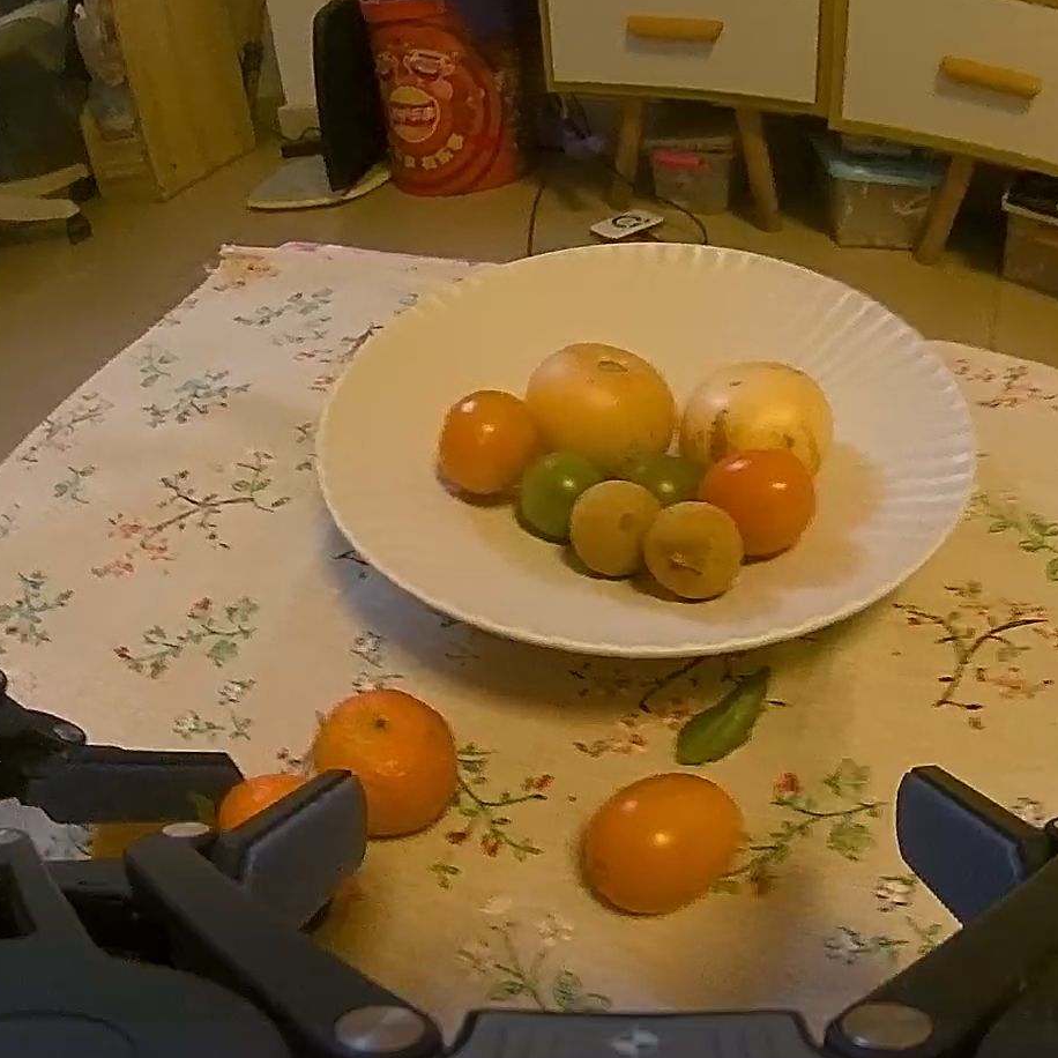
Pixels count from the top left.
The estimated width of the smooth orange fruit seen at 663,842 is 3.9 cm.
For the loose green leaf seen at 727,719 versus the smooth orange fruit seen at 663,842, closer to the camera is the smooth orange fruit.
